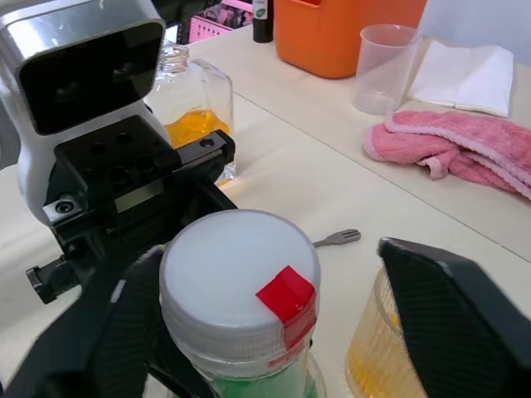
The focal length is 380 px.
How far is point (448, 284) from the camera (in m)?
0.073
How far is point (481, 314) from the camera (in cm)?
6.5
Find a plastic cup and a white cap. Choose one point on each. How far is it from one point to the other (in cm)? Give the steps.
Plastic cup: pixel (388, 49), depth ≈ 45.8 cm
White cap: pixel (229, 253), depth ≈ 9.1 cm
Offset across the image ≈ 28.8 cm
Depth offset = 45.8 - 9.1 = 36.7 cm
Total distance = √(offset across the image² + depth offset²) = √(28.8² + 36.7²) = 46.7 cm
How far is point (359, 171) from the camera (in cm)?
42.1
